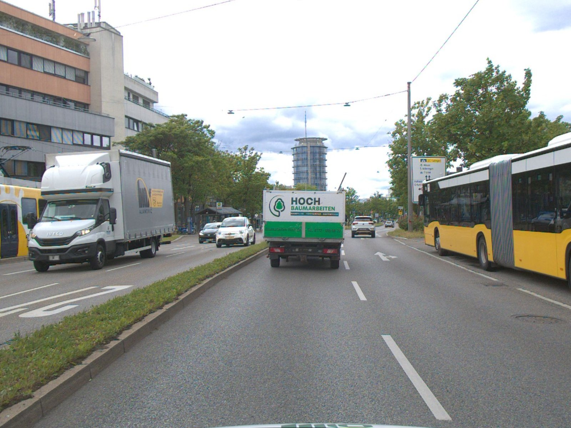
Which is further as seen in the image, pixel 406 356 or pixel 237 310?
pixel 237 310

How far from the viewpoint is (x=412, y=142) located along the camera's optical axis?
4335 centimetres

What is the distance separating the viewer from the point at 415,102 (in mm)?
45101

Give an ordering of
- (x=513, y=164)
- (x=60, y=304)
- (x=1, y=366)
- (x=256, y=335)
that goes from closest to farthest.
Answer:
(x=1, y=366)
(x=256, y=335)
(x=60, y=304)
(x=513, y=164)

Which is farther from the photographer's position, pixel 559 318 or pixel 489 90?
pixel 489 90

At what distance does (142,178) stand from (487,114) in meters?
14.3

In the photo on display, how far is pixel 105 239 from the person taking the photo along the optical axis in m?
18.1

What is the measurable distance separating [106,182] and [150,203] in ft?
11.0

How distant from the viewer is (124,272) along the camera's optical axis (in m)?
16.4

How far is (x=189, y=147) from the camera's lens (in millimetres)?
61173

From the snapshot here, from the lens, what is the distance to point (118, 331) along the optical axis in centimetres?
645

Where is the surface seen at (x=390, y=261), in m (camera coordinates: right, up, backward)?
(3.51, -1.51, -19.21)

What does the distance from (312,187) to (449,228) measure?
7.72 meters

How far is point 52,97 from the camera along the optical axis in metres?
66.1

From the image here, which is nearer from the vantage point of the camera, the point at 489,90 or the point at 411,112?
the point at 489,90

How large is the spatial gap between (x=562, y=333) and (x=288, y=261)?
9.27 metres

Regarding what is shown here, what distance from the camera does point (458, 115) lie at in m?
24.9

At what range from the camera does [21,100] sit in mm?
58725

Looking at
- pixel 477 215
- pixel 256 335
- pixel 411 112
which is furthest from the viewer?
pixel 411 112

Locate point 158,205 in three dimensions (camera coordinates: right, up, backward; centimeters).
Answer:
(-506, 32, -2308)

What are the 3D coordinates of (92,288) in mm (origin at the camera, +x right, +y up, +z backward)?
(-4186, -1541, -12607)

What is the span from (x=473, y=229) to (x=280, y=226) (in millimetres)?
6382

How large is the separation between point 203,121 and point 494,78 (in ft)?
150
